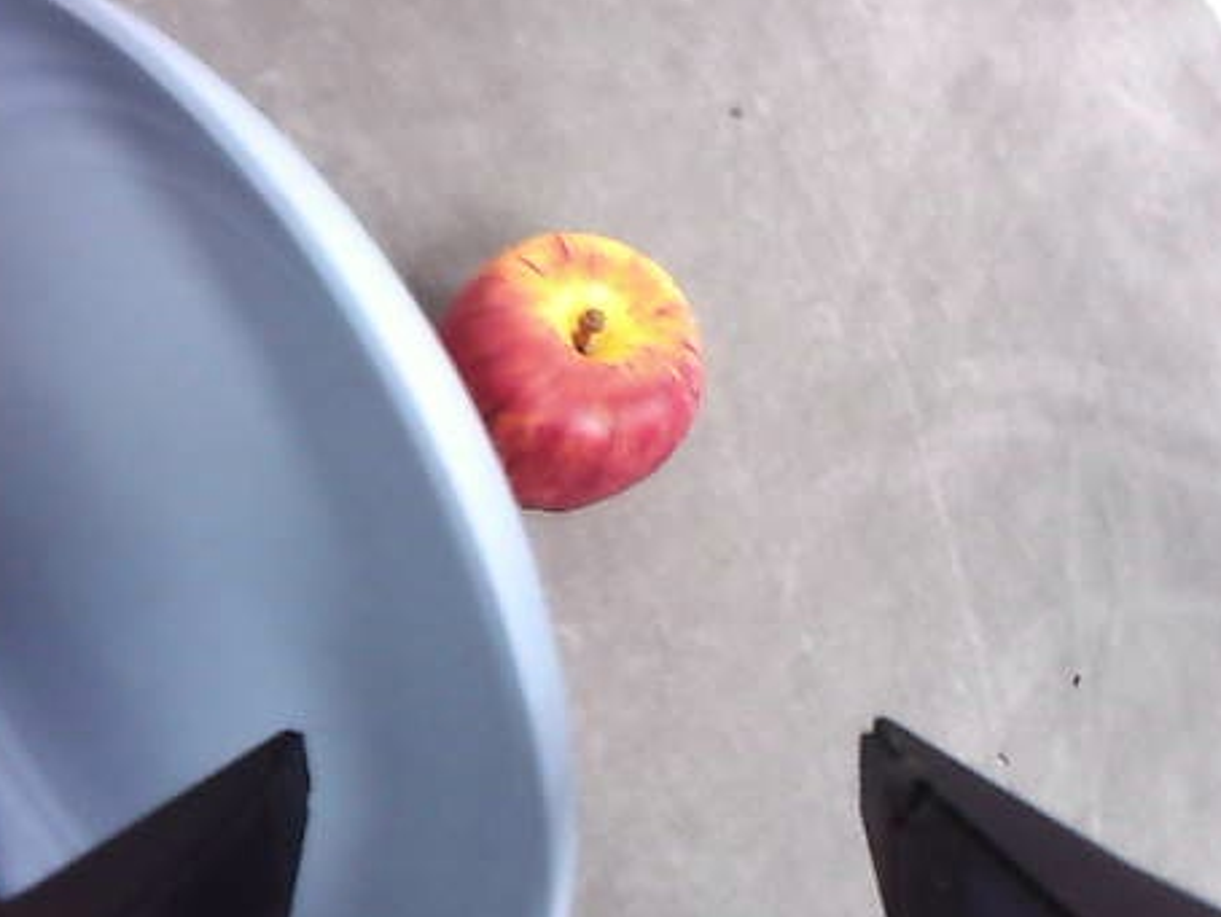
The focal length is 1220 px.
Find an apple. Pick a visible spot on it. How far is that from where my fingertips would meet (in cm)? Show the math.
Where the fingertips would meet: pixel (594, 811), depth ≈ 12.3 cm
Apple: pixel (571, 367), depth ≈ 32.2 cm
Ahead = object depth − fingertip depth = 32.2 − 12.3 = 19.9 cm
Right of the fingertips ≈ -0.5 cm
Down from the fingertips ≈ -7.0 cm
Total distance = √(ahead² + right² + down²) = √(19.9² + (-0.5)² + (-7.0)²) = 21.1 cm
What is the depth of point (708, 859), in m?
0.364
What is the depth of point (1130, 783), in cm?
45.8
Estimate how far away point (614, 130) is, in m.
0.443
